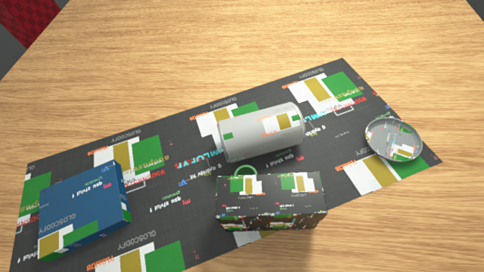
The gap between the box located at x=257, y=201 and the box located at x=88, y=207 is 13.6 centimetres.
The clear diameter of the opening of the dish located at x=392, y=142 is 7.6 centimetres.
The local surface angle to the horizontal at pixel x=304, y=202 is 0°.
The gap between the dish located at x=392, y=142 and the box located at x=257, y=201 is 12.0 centimetres.
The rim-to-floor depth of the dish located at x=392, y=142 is 1.0 centimetres.
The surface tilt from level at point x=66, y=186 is 0°.
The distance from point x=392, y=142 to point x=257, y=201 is 25.1 centimetres.
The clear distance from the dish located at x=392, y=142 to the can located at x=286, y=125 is 9.7 centimetres.
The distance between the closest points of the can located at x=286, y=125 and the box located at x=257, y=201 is 4.4 centimetres.
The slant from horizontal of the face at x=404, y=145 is 0°.
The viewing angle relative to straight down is 33°.
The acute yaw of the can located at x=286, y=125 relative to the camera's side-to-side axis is 15°.
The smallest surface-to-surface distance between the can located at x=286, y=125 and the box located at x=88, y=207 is 15.8 centimetres.
